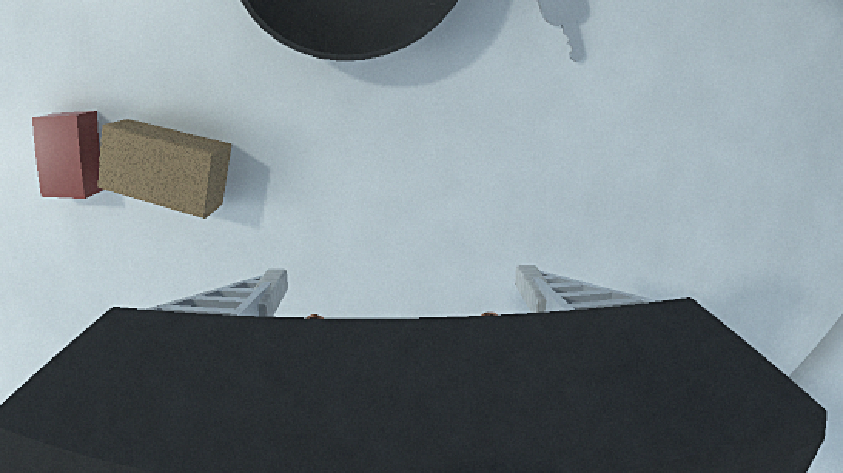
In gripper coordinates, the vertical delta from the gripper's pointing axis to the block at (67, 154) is 2.8 centimeters up.
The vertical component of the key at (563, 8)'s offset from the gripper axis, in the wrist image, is 10.4 centimeters up.
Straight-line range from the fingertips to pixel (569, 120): 15.9 centimeters.
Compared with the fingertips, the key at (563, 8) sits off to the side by 8.8 centimeters to the right.
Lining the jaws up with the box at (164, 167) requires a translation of 12.5 centimeters to the left and 2.0 centimeters up.
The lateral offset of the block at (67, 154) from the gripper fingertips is 20.1 centimeters to the left.
